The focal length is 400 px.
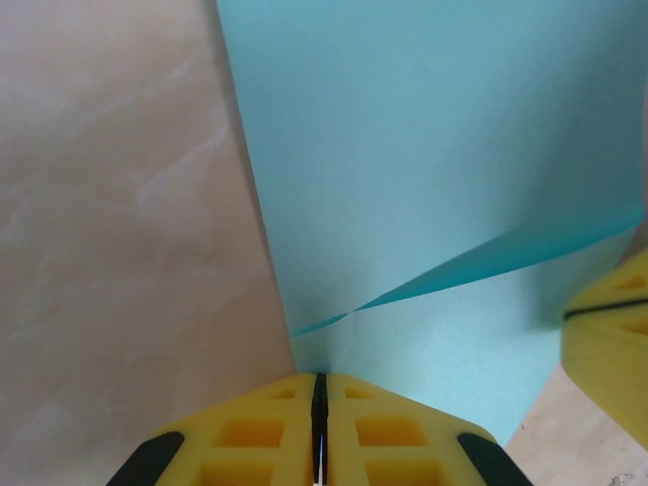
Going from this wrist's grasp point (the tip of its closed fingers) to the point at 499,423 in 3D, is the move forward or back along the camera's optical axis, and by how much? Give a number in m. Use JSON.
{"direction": "forward", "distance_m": 0.019}

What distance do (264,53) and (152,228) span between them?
0.038m

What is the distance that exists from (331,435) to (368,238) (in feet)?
0.132

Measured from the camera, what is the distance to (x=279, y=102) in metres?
0.074

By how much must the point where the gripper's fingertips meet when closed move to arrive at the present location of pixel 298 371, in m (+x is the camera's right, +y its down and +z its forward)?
(-0.005, -0.006, -0.004)

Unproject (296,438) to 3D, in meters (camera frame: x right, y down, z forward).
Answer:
(-0.003, 0.030, 0.062)

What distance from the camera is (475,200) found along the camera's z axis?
0.092 meters

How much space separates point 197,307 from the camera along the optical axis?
80mm

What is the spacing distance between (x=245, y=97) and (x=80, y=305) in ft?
0.161

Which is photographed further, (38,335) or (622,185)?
(622,185)

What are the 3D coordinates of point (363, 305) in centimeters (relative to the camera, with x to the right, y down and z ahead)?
(1.1, 1.3, 9.0)

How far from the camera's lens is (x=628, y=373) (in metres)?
0.073

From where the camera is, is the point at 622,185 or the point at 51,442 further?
the point at 622,185

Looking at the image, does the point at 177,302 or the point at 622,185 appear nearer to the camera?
the point at 177,302

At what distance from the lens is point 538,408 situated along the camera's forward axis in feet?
0.381

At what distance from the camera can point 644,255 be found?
0.284ft

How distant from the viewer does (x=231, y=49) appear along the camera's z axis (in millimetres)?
69

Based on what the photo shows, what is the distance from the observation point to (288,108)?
0.075 meters

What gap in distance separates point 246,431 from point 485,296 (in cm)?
6.5

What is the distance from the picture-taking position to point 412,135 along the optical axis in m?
0.083

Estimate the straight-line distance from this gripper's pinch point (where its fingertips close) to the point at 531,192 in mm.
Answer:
70

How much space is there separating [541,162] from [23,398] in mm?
122

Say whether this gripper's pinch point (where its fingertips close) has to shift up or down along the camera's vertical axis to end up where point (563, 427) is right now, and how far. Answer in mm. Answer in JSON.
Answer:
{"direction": "down", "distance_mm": 22}

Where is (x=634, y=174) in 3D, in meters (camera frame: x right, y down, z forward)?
(0.083, -0.019, 0.103)

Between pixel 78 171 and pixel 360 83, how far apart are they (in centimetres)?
5.4
